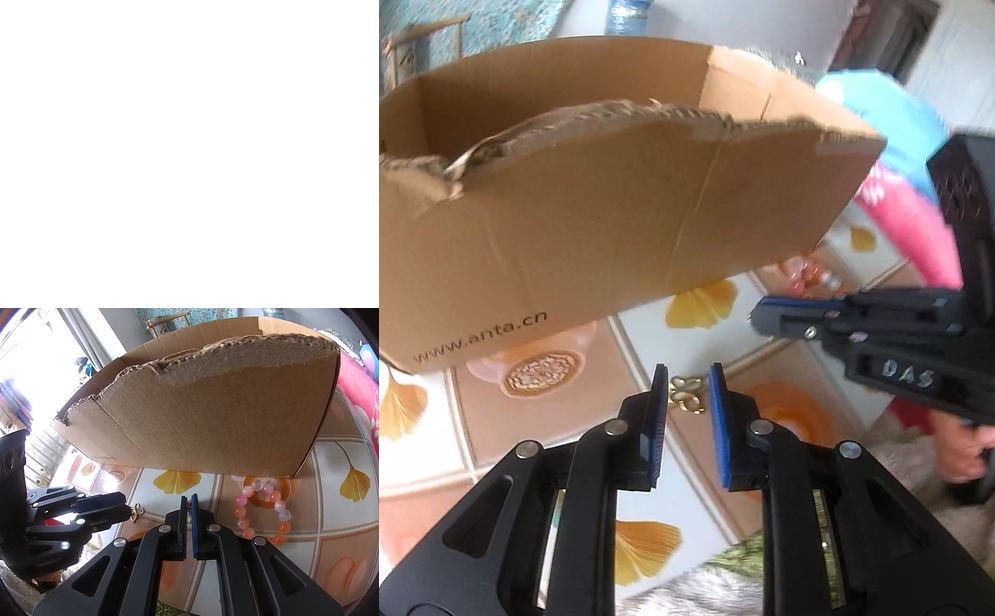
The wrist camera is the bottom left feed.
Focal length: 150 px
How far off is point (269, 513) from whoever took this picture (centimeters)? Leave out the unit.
10.0
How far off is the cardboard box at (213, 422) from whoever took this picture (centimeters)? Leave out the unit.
7.7
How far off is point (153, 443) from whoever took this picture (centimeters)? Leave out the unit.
11.5
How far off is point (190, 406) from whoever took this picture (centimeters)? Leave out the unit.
7.1
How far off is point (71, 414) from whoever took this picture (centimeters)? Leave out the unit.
9.8
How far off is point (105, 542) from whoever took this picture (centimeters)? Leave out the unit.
13.6
